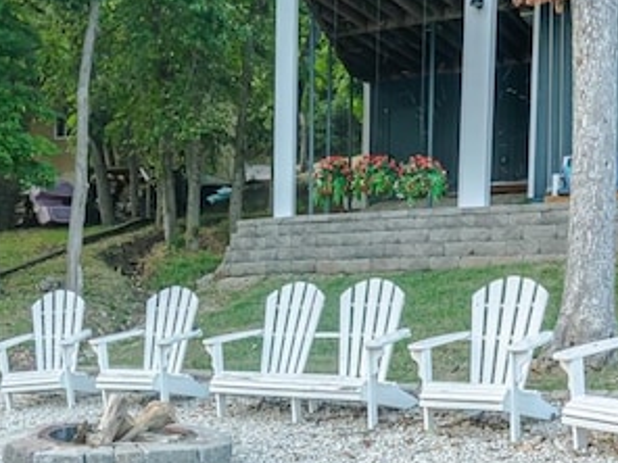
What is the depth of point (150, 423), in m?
4.34
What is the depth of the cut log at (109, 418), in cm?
422.7
